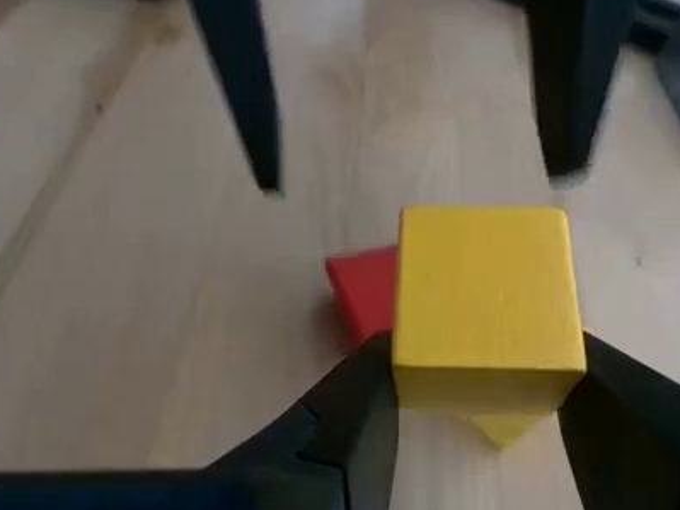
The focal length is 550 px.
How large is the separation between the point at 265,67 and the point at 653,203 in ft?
0.813

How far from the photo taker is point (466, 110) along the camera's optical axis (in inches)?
10.79

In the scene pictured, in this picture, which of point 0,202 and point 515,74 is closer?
point 0,202

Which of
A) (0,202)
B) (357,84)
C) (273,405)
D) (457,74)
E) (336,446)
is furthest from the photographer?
(457,74)

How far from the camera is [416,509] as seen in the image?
0.478 feet

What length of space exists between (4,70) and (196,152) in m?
0.071

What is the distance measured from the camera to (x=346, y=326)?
0.176 m

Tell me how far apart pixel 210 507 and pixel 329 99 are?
0.228 meters

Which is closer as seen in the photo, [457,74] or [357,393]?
[357,393]

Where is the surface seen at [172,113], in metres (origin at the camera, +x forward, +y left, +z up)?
(0.218, 0.062, 0.053)

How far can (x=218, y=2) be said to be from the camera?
0.089 metres

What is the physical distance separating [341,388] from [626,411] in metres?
0.038

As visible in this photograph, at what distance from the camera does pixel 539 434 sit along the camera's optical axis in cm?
16.8

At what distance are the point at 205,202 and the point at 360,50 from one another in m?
0.136

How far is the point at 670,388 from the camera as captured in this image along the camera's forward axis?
0.235 ft

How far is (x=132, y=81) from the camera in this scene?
0.732ft

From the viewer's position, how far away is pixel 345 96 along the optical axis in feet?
0.831

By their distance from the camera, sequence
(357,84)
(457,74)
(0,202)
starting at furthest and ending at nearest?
(457,74) > (357,84) > (0,202)

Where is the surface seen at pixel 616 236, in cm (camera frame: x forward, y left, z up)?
(24.2, -12.8, 0.9)

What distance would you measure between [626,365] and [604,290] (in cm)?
15.1

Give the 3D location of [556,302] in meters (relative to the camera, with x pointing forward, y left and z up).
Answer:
(0.085, -0.035, -0.008)

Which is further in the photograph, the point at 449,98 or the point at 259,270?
the point at 449,98

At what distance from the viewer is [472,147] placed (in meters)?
0.256
